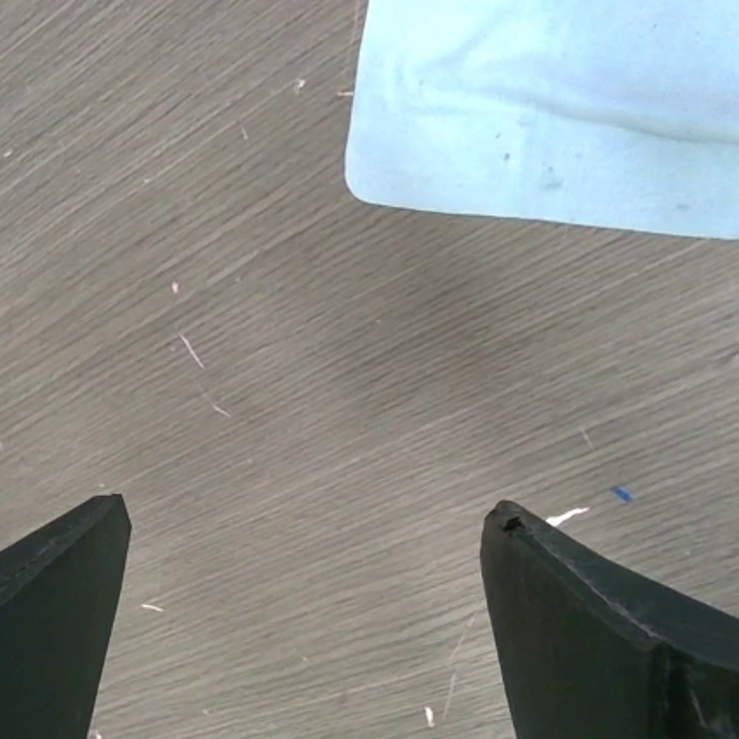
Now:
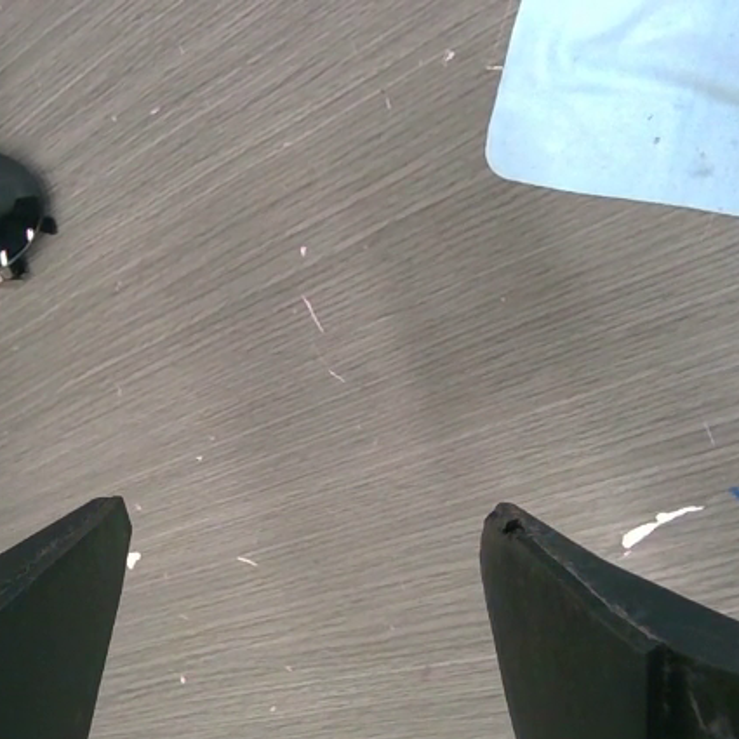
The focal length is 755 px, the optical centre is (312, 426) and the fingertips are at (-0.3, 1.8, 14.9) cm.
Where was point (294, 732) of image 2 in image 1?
out of view
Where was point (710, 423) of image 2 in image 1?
[586, 426]
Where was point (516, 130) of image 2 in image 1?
[372, 154]
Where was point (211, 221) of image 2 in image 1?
[77, 264]
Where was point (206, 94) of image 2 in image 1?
[59, 134]
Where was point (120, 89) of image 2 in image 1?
out of view
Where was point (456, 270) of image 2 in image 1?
[329, 296]
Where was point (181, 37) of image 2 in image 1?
[27, 76]
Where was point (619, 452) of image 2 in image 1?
[505, 463]
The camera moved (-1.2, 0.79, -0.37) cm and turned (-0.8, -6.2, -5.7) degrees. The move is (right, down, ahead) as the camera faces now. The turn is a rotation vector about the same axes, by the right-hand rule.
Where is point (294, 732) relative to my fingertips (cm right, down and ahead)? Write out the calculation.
Same point in image 1: out of view, so can't triangulate
Depth by eye ≈ 34.1 cm
Right of the camera = (x - centre x) · depth / focal length = (294 - 312) · 34.1 / 755 = -0.8 cm
Down from the camera = (y - centre y) · depth / focal length = (732 - 426) · 34.1 / 755 = 13.8 cm
Offset = (right, down, depth) - fingertips = (-0.8, 13.8, 34.1) - (-0.3, 1.8, 14.9) = (-0.5, 12.0, 19.2) cm
Would closing now pinch that exact spot? no
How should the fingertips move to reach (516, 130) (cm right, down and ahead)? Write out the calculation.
Same point in image 1: (372, 154)
Lens distortion: small
Corrected for the turn = (372, 154) rotated by (0.8, 6.2, 5.7) degrees = (484, 149)
Parallax in x = 484 - 516 = -32 px
Pixels from centre = 484 - 312 = 172 px
Depth = (focal length · move right - pixels from centre · move ahead) / parallax = (755 · (-1.2) - 172 · (-0.37)) / (-32) = (-906 - (-63.64)) / (-32) = -842.36 / (-32) = 26.3 cm
Right of the camera = (x - centre x) · depth / focal length = (516 - 312) · 26.3 / 755 = 7.1 cm
Down from the camera = (y - centre y) · depth / focal length = (130 - 426) · 26.3 / 755 = -10.3 cm
Offset = (right, down, depth) - fingertips = (7.1, -10.3, 26.3) - (-0.3, 1.8, 14.9) = (7.4, -12.1, 11.4) cm
Would closing now pinch that exact spot? no
